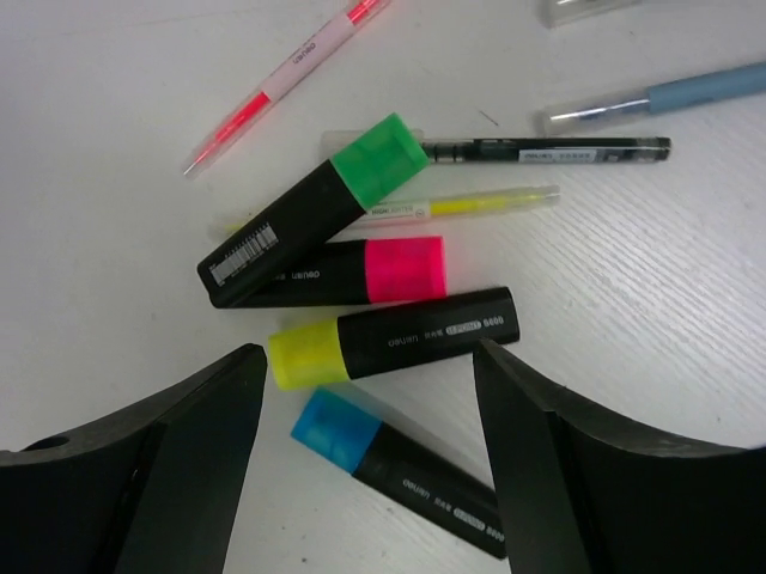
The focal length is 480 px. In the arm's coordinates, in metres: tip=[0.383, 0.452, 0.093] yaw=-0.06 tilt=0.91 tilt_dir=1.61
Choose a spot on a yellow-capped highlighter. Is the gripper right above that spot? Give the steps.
Yellow-capped highlighter: at (394, 341)
Spot straight below the gripper: (388, 340)
Offset right in the image ≈ 0.002 m
Offset up in the image ≈ -0.001 m
Image right, in the arm's axes = (cos(yaw), sin(yaw)) = (cos(-0.06), sin(-0.06)) = (0.998, -0.060)
Image up, in the arm's axes = (-sin(yaw), cos(yaw)) = (0.060, 0.998)
Move = offset right × image right + offset up × image up = 0.002 × (0.998, -0.060) + (-0.001) × (0.060, 0.998) = (0.002, -0.001) m
New position = tip + move = (0.383, 0.452) + (0.002, -0.001) = (0.385, 0.451) m
Length of the move = √(0.002² + (-0.001)²) = 0.002 m
Lined up (within 0.02 m)? 0.002 < 0.02, so yes
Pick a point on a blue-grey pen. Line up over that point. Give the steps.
Blue-grey pen: at (669, 96)
Spot straight below the gripper: (388, 340)
Offset right in the image ≈ 0.112 m
Offset up in the image ≈ 0.093 m
Image right, in the arm's axes = (cos(yaw), sin(yaw)) = (cos(-0.06), sin(-0.06)) = (0.998, -0.060)
Image up, in the arm's axes = (-sin(yaw), cos(yaw)) = (0.060, 0.998)
Move = offset right × image right + offset up × image up = 0.112 × (0.998, -0.060) + 0.093 × (0.060, 0.998) = (0.117, 0.086) m
New position = tip + move = (0.383, 0.452) + (0.117, 0.086) = (0.500, 0.538) m
Length of the move = √(0.117² + 0.086²) = 0.145 m
Already lined up (within 0.02 m)? 0.145 ≥ 0.02, so no
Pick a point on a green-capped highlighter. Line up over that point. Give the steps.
Green-capped highlighter: at (312, 209)
Spot straight below the gripper: (388, 340)
Offset right in the image ≈ -0.028 m
Offset up in the image ≈ 0.052 m
Image right, in the arm's axes = (cos(yaw), sin(yaw)) = (cos(-0.06), sin(-0.06)) = (0.998, -0.060)
Image up, in the arm's axes = (-sin(yaw), cos(yaw)) = (0.060, 0.998)
Move = offset right × image right + offset up × image up = -0.028 × (0.998, -0.060) + 0.052 × (0.060, 0.998) = (-0.025, 0.054) m
New position = tip + move = (0.383, 0.452) + (-0.025, 0.054) = (0.358, 0.506) m
Length of the move = √((-0.025)² + 0.054²) = 0.060 m
Already lined up (within 0.02 m)? 0.060 ≥ 0.02, so no
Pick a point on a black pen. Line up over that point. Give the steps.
Black pen: at (537, 148)
Spot straight below the gripper: (388, 340)
Offset right in the image ≈ 0.062 m
Offset up in the image ≈ 0.076 m
Image right, in the arm's axes = (cos(yaw), sin(yaw)) = (cos(-0.06), sin(-0.06)) = (0.998, -0.060)
Image up, in the arm's axes = (-sin(yaw), cos(yaw)) = (0.060, 0.998)
Move = offset right × image right + offset up × image up = 0.062 × (0.998, -0.060) + 0.076 × (0.060, 0.998) = (0.066, 0.072) m
New position = tip + move = (0.383, 0.452) + (0.066, 0.072) = (0.449, 0.524) m
Length of the move = √(0.066² + 0.072²) = 0.098 m
Already lined up (within 0.02 m)? 0.098 ≥ 0.02, so no
